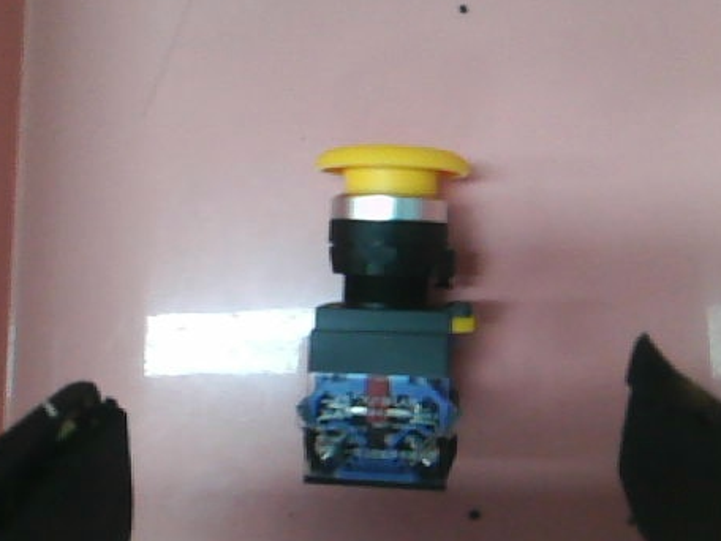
In a straight line, how far is the yellow-capped black push-button at (383, 318) from the fingertips? Round it. about 0.06 m
